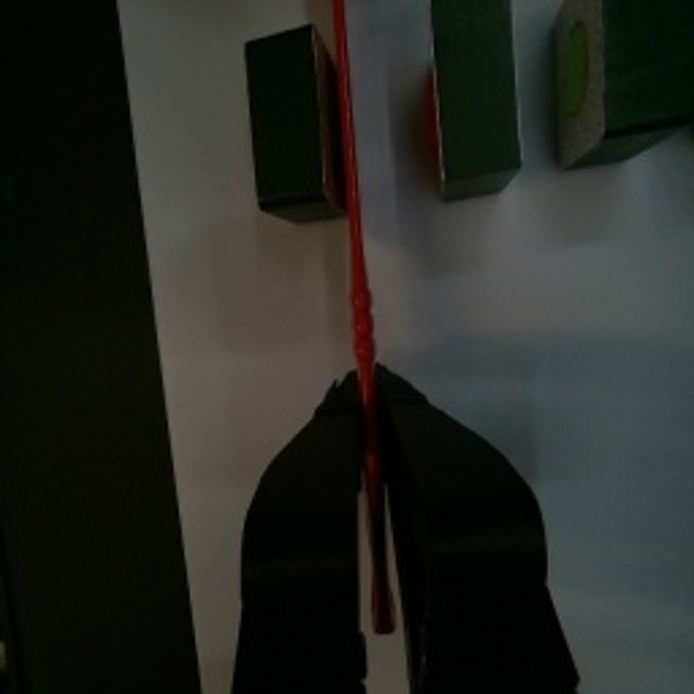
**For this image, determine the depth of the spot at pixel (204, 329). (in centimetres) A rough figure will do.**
~17 centimetres.

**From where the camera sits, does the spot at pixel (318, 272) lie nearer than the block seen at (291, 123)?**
Nope.

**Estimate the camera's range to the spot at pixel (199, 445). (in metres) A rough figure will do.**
~0.18 metres.

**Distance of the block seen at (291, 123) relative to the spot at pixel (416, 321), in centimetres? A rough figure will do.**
~7 centimetres.

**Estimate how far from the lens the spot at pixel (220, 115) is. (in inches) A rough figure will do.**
~6 inches.

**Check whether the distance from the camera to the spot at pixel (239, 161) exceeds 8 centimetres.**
Yep.

